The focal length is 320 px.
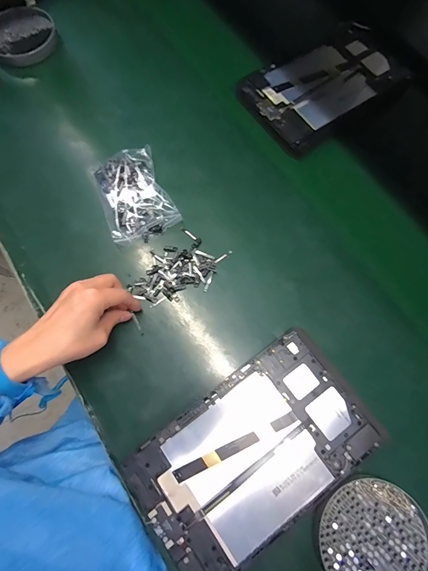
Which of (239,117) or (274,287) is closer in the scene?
(274,287)

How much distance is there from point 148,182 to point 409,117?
0.81 m

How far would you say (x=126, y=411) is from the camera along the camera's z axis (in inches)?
14.95

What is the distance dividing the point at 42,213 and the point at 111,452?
1.136ft

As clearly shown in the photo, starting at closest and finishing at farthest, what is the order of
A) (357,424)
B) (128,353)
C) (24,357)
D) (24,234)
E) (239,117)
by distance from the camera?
1. (24,357)
2. (357,424)
3. (128,353)
4. (24,234)
5. (239,117)

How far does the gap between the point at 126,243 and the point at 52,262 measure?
12.2 centimetres

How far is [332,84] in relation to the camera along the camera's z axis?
51.6 cm

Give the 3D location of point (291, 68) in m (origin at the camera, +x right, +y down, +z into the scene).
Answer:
(0.126, -0.352, 0.524)

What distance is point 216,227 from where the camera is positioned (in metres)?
0.45

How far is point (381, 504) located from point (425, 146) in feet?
3.05

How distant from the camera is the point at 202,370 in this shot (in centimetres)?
39.5

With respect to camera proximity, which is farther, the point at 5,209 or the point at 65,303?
the point at 5,209

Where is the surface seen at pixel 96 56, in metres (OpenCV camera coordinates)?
(-0.208, -0.406, 0.574)

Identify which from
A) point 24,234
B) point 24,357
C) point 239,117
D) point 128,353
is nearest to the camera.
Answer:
point 24,357

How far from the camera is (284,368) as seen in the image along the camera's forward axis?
1.217 ft

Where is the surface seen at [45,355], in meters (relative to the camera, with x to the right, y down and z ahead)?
(-0.169, 0.070, 0.324)

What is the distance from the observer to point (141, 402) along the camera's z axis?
0.38 metres

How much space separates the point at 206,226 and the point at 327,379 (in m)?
0.25

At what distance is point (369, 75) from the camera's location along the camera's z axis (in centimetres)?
51.6

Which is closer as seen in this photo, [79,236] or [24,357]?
[24,357]

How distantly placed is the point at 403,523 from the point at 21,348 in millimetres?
434

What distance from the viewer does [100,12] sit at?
58.1cm

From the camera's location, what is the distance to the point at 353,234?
0.47 m
